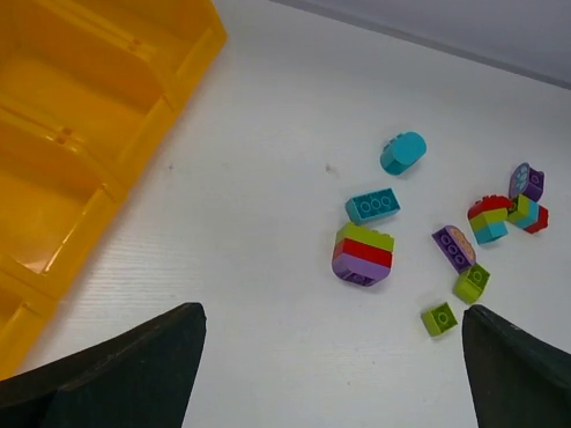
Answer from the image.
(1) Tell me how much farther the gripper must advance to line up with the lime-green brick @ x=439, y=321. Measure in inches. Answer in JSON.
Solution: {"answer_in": 8.3}
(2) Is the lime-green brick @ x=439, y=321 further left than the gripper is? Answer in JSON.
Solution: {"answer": false}
